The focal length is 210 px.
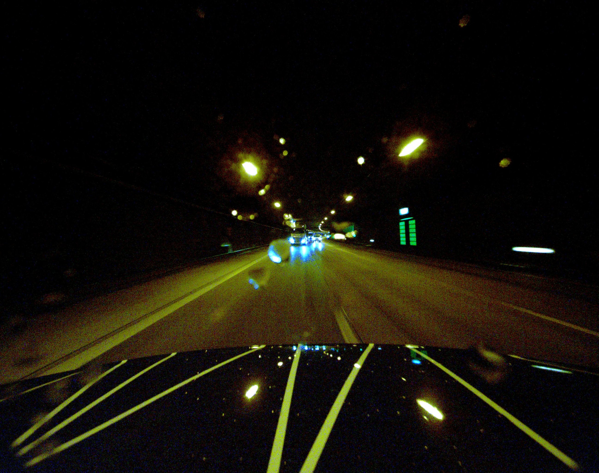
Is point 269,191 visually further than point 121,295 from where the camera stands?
Yes

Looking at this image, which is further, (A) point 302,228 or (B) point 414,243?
(A) point 302,228

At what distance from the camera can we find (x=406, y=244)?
62.4 feet

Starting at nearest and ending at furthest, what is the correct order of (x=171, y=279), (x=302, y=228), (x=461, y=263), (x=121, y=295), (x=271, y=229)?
(x=121, y=295) → (x=171, y=279) → (x=461, y=263) → (x=302, y=228) → (x=271, y=229)

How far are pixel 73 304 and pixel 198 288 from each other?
2885mm

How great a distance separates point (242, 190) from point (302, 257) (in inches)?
253

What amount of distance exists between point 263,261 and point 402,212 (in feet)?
44.6

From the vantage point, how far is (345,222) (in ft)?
158

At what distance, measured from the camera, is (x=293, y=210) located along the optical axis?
26.9m

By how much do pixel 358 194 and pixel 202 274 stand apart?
1396 cm

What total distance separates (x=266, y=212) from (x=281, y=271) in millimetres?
17896

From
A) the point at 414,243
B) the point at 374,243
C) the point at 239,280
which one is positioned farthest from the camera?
the point at 374,243

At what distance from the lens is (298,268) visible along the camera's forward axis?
10748mm

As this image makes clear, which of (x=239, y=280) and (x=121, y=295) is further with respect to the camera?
(x=239, y=280)

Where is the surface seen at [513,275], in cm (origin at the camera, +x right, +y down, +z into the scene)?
(770, 132, 760)

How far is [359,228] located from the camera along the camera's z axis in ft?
115

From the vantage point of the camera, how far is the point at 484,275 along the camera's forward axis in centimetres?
792

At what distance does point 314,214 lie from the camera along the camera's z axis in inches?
1333

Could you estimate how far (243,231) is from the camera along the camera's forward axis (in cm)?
2419

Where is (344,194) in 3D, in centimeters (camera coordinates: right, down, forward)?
(377, -379, 1796)

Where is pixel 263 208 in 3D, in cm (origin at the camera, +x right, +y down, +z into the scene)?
(-419, -338, 2378)

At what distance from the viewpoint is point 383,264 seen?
1141cm

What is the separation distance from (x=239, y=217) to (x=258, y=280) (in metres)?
16.5
